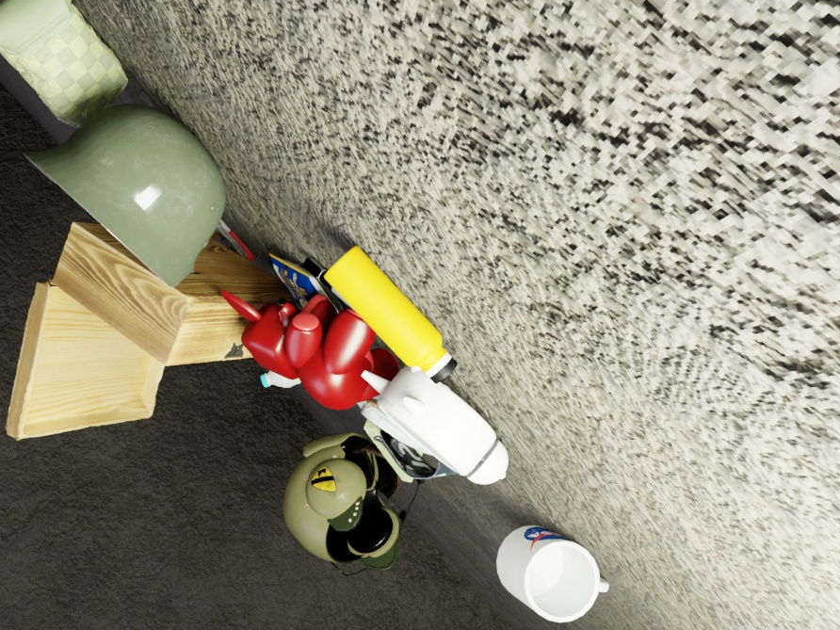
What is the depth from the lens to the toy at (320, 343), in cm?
105.6
